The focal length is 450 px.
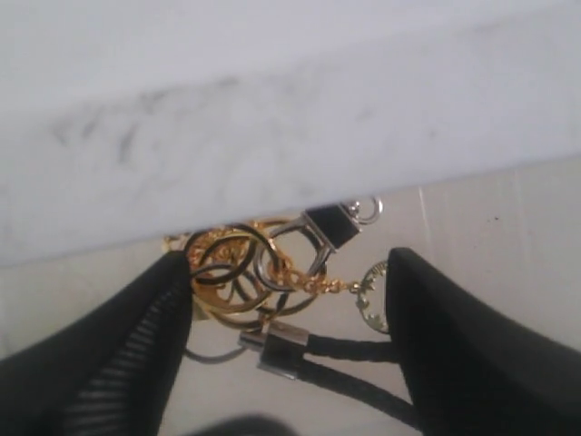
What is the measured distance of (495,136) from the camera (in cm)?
6.6

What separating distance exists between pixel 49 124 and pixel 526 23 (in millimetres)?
73

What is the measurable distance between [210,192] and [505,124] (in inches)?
1.75

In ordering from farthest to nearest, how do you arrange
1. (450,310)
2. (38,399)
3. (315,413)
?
(315,413)
(450,310)
(38,399)

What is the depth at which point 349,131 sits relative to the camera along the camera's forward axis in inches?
2.60

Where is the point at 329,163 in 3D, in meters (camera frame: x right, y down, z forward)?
(0.006, -0.005, 0.066)

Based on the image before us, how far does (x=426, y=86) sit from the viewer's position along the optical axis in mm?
66

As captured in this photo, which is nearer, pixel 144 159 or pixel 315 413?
pixel 144 159

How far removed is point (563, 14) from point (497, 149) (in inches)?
0.89

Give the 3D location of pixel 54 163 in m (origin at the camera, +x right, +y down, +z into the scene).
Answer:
(-0.035, -0.005, 0.067)

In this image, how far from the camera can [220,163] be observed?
0.218ft

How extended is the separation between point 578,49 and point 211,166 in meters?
0.057

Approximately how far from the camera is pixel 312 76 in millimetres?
67

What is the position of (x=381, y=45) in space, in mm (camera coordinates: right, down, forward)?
(14, -23, 67)

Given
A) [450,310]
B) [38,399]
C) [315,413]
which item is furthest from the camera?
[315,413]

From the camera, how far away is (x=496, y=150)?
0.066 metres

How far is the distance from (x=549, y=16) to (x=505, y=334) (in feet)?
0.175

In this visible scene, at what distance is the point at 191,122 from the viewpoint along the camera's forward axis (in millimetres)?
67

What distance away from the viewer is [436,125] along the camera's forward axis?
0.066 metres

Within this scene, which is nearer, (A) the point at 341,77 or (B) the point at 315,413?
(A) the point at 341,77

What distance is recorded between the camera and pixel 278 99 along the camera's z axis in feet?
0.218
